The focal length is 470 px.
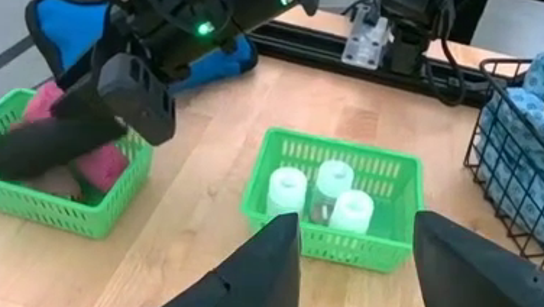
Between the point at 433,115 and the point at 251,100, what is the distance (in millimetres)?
240

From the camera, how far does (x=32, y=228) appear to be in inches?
16.70

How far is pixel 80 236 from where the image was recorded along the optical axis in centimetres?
42.2

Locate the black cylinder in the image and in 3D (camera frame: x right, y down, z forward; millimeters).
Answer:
(38, 148), at (-180, -4, 380)

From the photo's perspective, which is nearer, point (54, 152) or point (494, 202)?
point (54, 152)

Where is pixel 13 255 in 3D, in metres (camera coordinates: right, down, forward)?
(-0.211, 0.084, 0.404)

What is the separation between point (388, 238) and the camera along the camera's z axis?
0.444 m

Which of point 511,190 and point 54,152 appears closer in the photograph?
point 54,152

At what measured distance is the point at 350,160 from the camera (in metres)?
0.461

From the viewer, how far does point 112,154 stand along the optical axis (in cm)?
43.5

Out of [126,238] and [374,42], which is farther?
[374,42]

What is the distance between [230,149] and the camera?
52.0 cm

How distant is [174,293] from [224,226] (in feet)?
0.254

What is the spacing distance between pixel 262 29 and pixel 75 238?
407 millimetres

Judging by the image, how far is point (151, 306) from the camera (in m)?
0.381

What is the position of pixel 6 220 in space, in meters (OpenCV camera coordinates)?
(-0.229, 0.058, 0.427)

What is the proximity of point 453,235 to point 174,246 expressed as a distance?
1.185 feet

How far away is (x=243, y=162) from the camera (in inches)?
19.91
